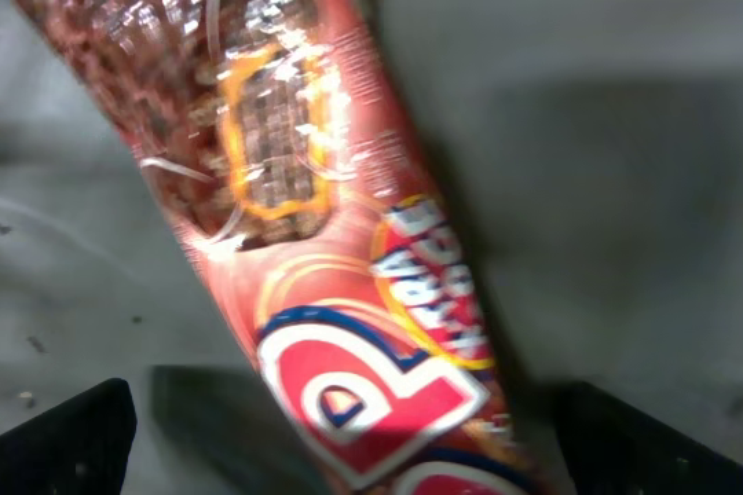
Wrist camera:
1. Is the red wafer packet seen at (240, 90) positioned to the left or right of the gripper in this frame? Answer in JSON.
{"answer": "left"}
